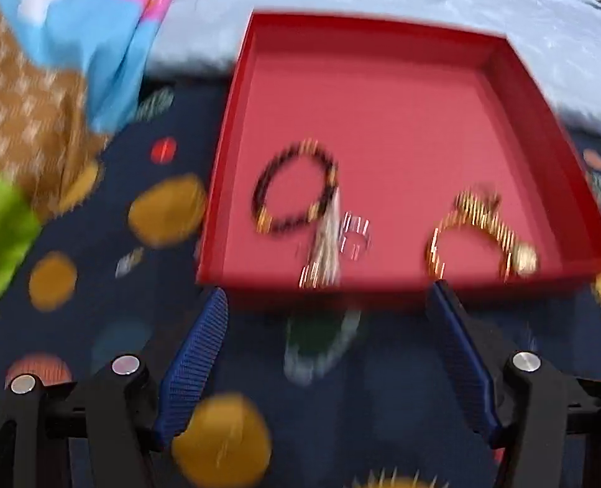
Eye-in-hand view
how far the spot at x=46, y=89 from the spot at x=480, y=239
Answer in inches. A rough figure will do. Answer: They're about 15in apart.
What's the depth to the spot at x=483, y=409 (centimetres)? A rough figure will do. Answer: 7cm from the camera.
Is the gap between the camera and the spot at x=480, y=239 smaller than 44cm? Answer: Yep.
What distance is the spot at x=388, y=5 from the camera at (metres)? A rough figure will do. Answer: Depth: 0.44m.
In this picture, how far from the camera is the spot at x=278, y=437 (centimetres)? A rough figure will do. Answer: Estimated at 17cm.
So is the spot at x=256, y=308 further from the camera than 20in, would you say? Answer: Nope.
